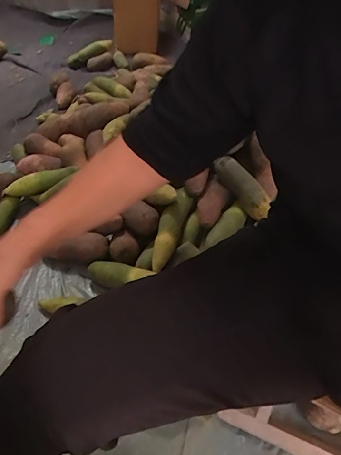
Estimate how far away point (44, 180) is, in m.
0.929
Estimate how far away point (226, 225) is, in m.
0.761
